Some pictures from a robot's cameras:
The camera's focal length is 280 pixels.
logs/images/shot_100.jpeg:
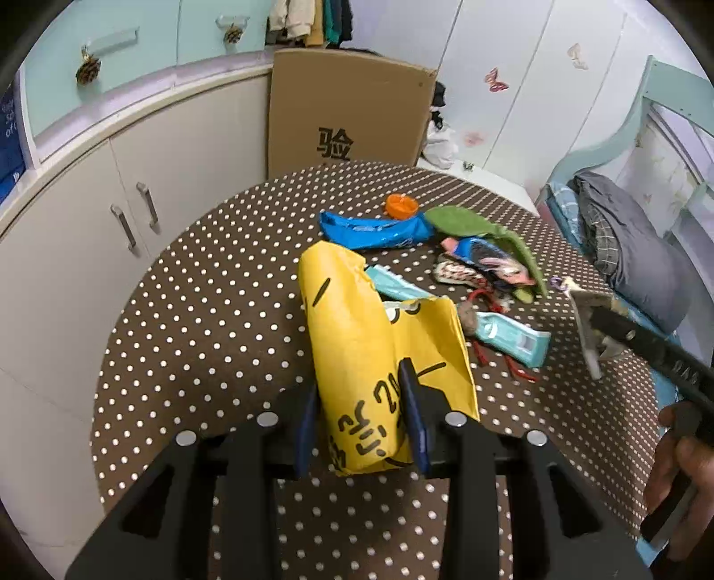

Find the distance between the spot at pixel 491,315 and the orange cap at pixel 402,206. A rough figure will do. 0.13 meters
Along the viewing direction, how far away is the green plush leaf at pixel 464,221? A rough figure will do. 0.23 meters
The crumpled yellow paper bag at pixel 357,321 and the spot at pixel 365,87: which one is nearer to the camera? the crumpled yellow paper bag at pixel 357,321
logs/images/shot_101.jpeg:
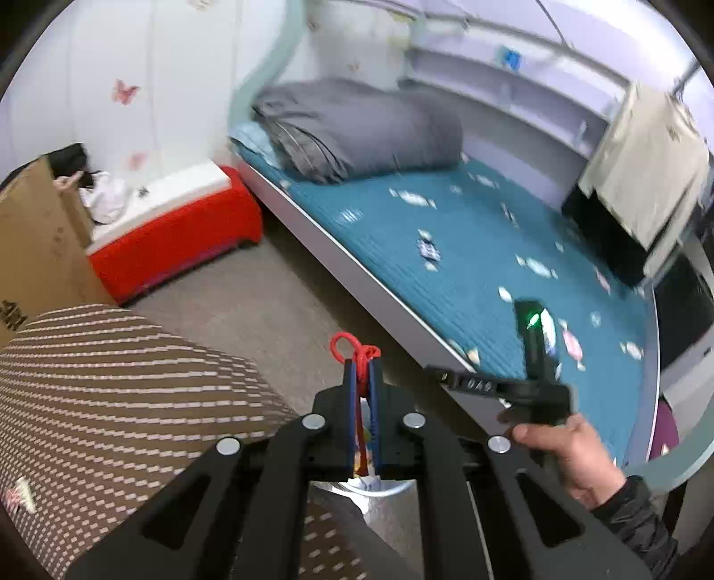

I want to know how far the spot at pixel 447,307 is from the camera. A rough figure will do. 0.62 meters
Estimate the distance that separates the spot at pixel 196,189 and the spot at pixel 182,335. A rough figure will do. 0.59 meters
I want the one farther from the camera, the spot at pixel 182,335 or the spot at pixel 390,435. the spot at pixel 182,335
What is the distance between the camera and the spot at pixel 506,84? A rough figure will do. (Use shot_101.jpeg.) 0.96 meters
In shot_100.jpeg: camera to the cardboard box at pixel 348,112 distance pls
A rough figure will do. 0.62 meters
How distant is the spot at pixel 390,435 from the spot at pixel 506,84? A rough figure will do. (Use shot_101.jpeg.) 1.66 meters
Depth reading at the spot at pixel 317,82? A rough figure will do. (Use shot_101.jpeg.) 1.05 meters
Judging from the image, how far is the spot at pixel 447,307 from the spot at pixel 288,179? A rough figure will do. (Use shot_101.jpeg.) 0.73 meters
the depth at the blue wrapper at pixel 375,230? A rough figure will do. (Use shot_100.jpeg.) 0.22 meters
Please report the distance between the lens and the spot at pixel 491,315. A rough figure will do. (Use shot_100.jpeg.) 0.18 meters
